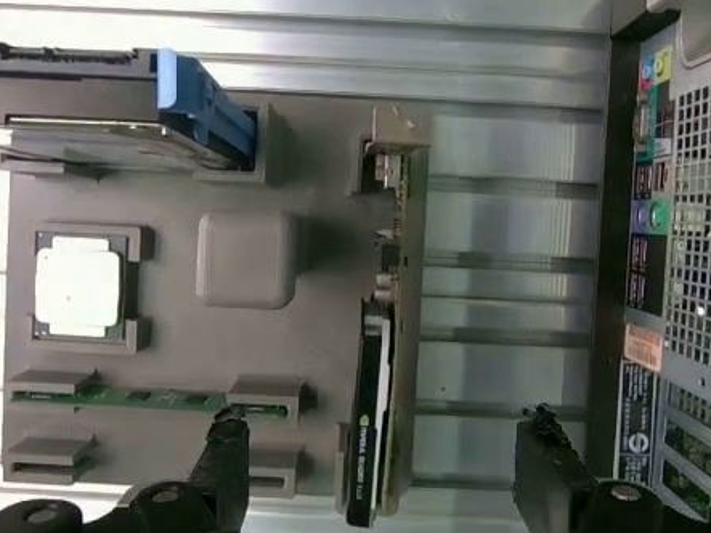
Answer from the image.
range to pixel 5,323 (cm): 33.3
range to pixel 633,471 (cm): 32.5
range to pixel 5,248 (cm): 33.7
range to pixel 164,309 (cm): 33.2
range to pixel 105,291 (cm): 31.6
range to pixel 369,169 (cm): 29.6
